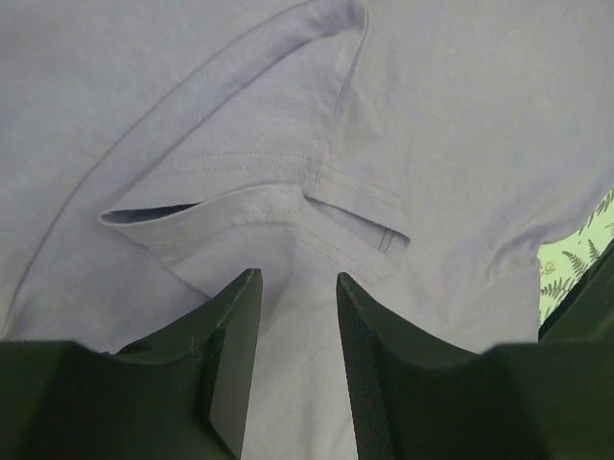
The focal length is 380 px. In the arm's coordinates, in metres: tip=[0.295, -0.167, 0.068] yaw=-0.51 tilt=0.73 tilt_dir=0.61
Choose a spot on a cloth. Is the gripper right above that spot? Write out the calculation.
Cloth: pixel (399, 144)
Where the gripper would land: (263, 247)
Offset right in the picture ≈ 0.080 m
Offset up in the picture ≈ 0.052 m
Picture right, in the arm's axes = (cos(yaw), sin(yaw)) = (cos(-0.51), sin(-0.51)) = (0.873, -0.488)
Picture up, in the arm's axes = (-sin(yaw), cos(yaw)) = (0.488, 0.873)
Move = offset right × picture right + offset up × picture up = 0.080 × (0.873, -0.488) + 0.052 × (0.488, 0.873) = (0.095, 0.006) m
Target = tip + move = (0.295, -0.167) + (0.095, 0.006) = (0.390, -0.161) m
Distance to move = √(0.095² + 0.006²) = 0.095 m
Lined up (within 0.02 m)? 0.095 ≥ 0.02, so no
